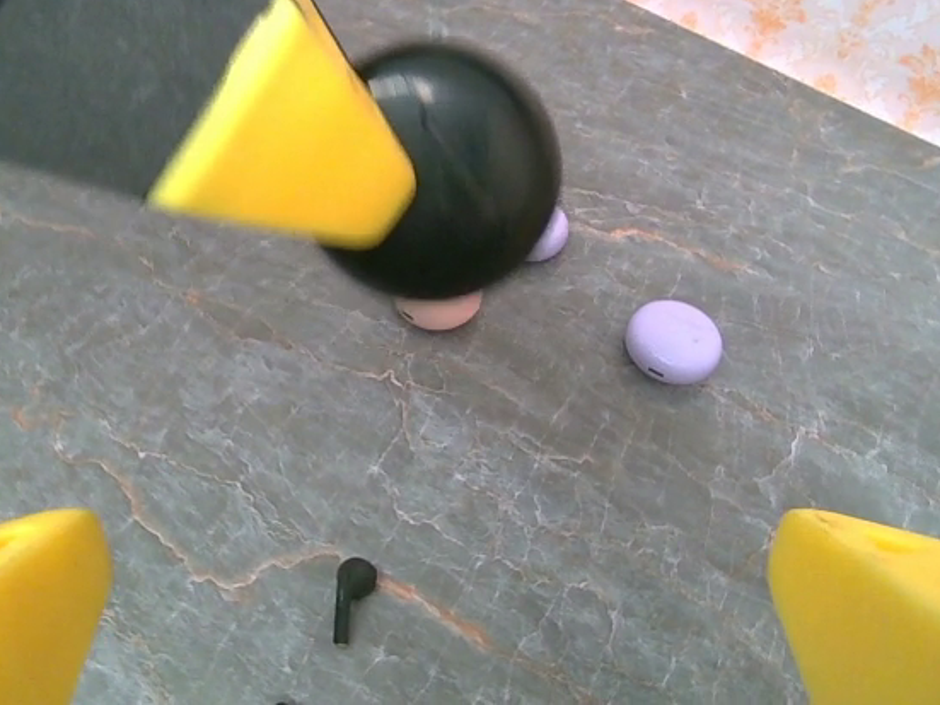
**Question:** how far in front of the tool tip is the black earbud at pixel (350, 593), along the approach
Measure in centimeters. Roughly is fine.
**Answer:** 12 cm

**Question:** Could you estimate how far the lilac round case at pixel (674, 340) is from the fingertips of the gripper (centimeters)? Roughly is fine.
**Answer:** 28 cm

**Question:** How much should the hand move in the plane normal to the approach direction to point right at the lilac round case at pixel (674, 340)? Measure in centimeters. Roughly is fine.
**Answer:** 12 cm to the right and 10 cm down

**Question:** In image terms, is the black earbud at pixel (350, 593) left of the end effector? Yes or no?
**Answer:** yes

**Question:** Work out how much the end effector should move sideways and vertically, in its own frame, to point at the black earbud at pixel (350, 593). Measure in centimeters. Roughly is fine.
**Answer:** 4 cm to the left and 15 cm down

